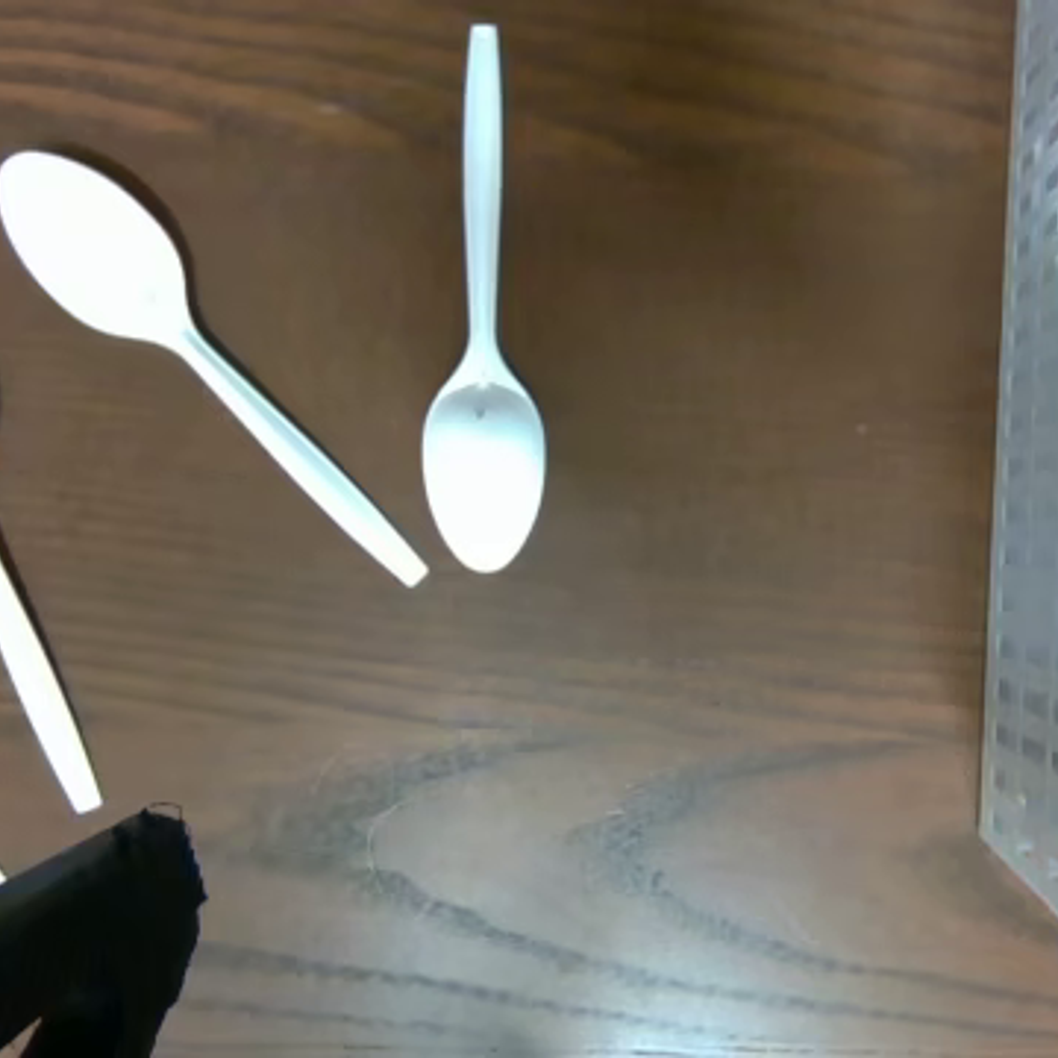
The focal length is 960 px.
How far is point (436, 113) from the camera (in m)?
0.30
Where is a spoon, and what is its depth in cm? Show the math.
Location: (86, 236)
Edge pixels: (6, 160), (422, 576)
Apparent size = √((422 − 6)² + (576 − 160)²) = 588 px
Actual size ≈ 17.5 cm
Distance = focal length × actual size / apparent size = 960 × 17.5 / 588 = 28.6 cm
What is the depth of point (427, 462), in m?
0.29
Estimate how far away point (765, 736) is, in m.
0.30
